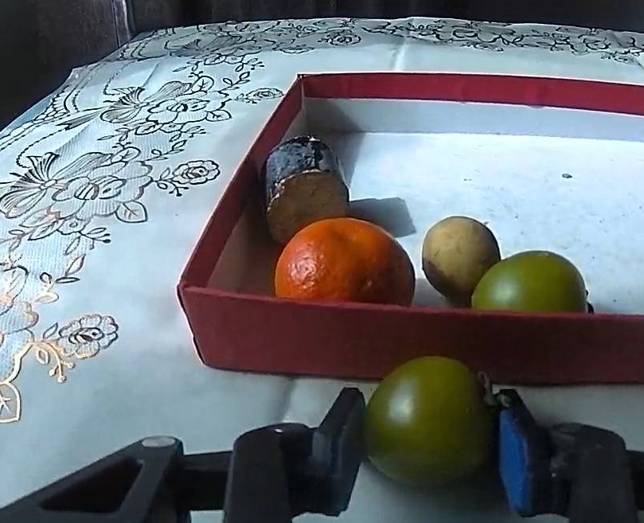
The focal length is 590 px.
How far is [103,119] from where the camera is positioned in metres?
0.379

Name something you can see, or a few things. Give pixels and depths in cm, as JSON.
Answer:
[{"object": "green round fruit", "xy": [429, 419], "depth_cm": 13.2}, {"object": "yellowish round fruit", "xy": [461, 250], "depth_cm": 18.7}, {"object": "red shallow box", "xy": [576, 348], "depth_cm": 15.3}]

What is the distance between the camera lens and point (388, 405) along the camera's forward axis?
13.8 cm

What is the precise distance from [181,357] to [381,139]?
0.557 feet

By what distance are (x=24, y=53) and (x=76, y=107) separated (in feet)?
1.028

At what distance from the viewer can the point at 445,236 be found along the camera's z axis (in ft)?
0.629

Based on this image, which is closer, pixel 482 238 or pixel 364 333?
pixel 364 333

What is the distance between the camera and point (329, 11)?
32.15 inches

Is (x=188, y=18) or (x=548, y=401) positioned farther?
(x=188, y=18)

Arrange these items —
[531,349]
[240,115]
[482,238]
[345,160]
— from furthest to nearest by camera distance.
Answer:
[240,115] → [345,160] → [482,238] → [531,349]

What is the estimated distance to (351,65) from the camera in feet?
1.359

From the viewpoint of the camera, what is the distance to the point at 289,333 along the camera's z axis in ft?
0.553

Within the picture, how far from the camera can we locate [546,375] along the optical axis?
16.3 centimetres

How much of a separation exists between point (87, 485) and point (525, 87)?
0.285m

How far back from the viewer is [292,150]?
0.763ft

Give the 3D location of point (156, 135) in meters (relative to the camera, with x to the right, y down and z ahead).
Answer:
(-0.103, -0.076, 0.350)

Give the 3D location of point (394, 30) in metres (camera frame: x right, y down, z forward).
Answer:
(0.060, -0.208, 0.505)

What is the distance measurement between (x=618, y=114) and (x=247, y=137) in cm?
20.7
